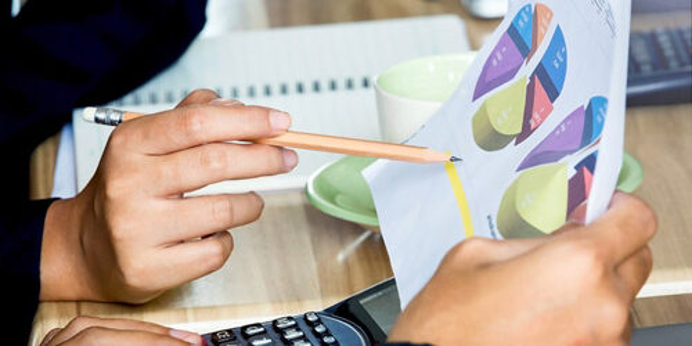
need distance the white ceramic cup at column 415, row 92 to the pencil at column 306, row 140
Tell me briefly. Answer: Around 15.5 centimetres.
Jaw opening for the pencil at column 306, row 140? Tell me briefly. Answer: Maybe 0.6 centimetres.
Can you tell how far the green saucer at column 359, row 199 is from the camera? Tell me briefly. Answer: Maybe 79.5 centimetres.
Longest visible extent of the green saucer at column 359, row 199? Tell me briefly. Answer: Probably 15.8 centimetres.
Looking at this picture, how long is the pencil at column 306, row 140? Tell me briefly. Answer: Roughly 15.6 centimetres.
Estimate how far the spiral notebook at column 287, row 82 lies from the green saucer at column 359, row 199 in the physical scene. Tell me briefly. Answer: They're about 20.4 centimetres apart.
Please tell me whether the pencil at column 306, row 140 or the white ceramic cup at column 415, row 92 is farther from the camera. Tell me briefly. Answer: The white ceramic cup is the more distant one.
